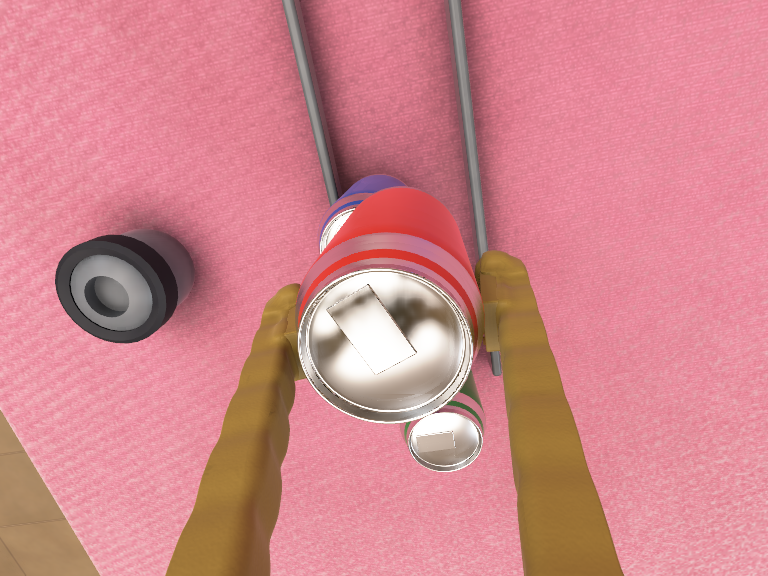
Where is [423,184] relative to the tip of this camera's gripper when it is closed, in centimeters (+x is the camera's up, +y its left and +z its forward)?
(8.5, -2.6, 16.4)

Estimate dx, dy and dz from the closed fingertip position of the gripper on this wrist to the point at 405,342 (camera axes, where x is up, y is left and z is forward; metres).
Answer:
(-0.011, -0.001, -0.056)

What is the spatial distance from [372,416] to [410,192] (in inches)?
4.02

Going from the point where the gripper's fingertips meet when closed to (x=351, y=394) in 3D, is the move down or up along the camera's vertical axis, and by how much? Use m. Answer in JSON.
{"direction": "down", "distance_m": 0.027}

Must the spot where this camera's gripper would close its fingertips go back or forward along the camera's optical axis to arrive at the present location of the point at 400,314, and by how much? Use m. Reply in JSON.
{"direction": "back", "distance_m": 0.058}

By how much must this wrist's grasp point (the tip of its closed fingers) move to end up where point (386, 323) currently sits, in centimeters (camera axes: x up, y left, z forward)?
(-0.5, 0.4, -5.8)

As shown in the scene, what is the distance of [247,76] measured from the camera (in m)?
0.314

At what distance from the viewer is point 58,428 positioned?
1.424ft

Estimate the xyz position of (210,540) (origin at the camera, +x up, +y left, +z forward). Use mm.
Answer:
(-41, 28, 71)

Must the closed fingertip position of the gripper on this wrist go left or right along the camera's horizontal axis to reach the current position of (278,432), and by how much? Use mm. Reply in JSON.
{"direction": "left", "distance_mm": 30}

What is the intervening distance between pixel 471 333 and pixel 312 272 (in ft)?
0.157

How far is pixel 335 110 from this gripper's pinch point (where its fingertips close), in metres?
0.204

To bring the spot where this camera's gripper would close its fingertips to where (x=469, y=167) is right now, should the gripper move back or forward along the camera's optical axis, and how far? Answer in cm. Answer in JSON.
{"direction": "forward", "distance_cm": 13.4}

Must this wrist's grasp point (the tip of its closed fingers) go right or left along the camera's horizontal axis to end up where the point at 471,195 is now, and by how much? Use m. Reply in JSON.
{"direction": "right", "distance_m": 0.060}

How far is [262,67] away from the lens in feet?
1.021

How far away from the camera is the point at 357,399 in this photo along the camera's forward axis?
0.416 feet

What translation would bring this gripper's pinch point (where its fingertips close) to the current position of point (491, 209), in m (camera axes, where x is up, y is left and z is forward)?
(0.066, -0.081, 0.169)

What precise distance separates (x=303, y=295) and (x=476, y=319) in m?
0.050

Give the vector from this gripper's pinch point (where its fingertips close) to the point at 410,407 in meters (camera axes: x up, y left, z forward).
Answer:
(-0.031, -0.003, -0.047)

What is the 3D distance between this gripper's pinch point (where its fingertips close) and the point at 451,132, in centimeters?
19.7
